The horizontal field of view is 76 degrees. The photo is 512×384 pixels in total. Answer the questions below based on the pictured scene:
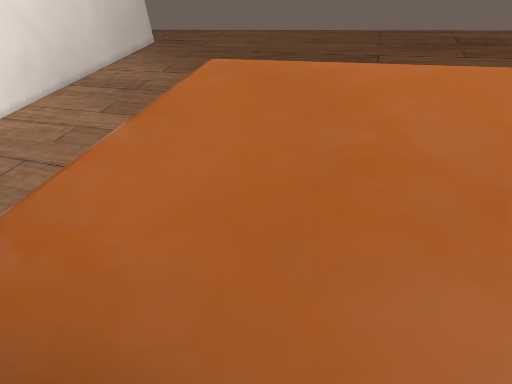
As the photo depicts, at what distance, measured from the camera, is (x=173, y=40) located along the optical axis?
251.5 centimetres

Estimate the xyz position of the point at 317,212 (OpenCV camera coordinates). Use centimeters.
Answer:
(3.0, 1.0, 16.1)

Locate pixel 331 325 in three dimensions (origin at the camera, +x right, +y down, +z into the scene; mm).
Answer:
(27, 47, 115)

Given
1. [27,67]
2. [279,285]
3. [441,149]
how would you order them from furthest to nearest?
[27,67], [441,149], [279,285]

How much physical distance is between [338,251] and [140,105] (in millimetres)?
1576

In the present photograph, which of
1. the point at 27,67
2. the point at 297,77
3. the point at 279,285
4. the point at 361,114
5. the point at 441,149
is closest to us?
the point at 279,285

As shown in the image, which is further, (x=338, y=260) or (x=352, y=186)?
(x=352, y=186)

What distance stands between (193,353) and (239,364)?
16 mm

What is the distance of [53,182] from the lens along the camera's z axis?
0.198m

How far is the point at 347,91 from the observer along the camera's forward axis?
27.8 centimetres

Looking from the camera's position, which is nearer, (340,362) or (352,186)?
(340,362)

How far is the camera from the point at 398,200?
0.164 meters

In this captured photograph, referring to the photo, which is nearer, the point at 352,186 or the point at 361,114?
the point at 352,186

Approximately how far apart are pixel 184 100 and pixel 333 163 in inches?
6.14

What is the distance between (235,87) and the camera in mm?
303

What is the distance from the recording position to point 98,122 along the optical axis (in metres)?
1.420

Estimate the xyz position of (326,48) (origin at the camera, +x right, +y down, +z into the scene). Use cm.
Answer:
(45.0, -91.5, 207.9)

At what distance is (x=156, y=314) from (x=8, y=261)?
8.1cm

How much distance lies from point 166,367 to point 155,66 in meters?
2.162

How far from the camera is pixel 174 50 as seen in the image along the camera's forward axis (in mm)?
2281

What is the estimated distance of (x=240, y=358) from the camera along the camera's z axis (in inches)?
4.25

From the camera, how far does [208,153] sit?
0.213m
